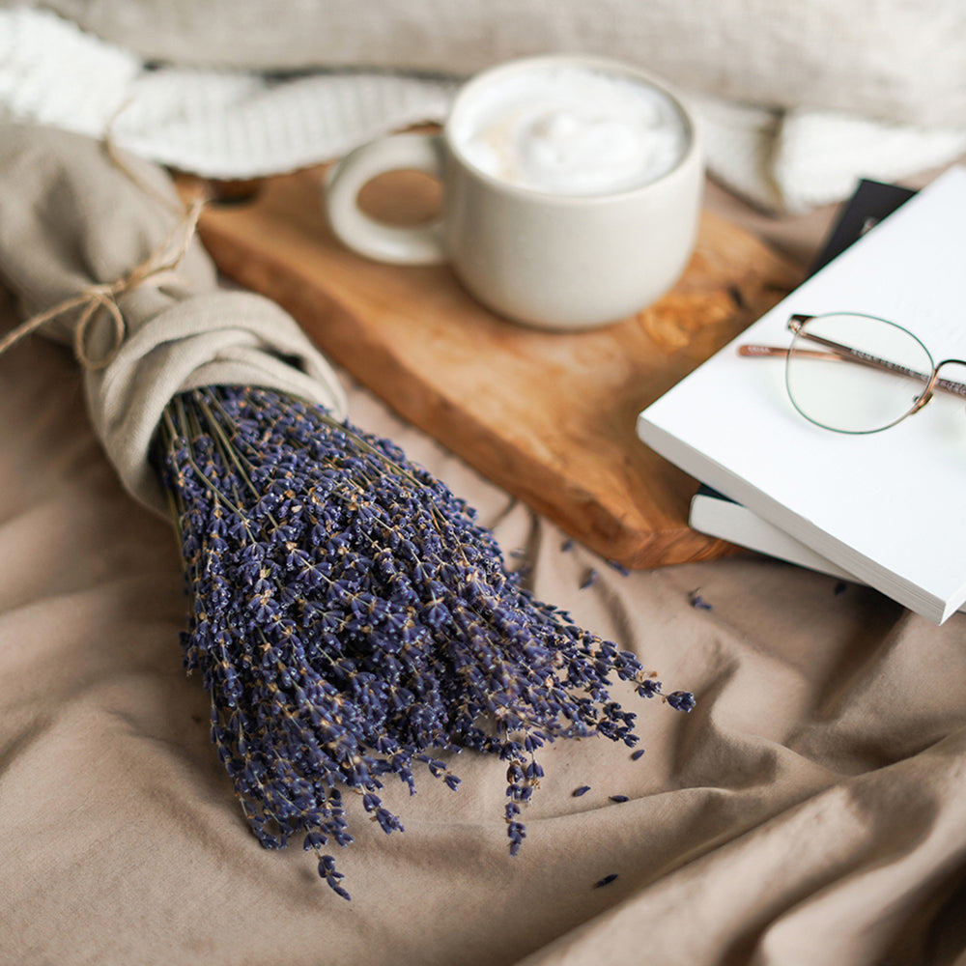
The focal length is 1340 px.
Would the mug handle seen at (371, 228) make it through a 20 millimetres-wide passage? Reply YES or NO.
NO.
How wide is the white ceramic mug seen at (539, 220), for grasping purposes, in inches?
About 3.8 inches.
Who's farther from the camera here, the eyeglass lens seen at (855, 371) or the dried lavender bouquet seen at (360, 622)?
The eyeglass lens.
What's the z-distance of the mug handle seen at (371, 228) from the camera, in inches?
About 20.3 inches.
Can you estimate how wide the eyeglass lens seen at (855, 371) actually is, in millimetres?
About 48 millimetres.
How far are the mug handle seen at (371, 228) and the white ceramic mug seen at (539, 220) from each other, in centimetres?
About 8.2 centimetres.
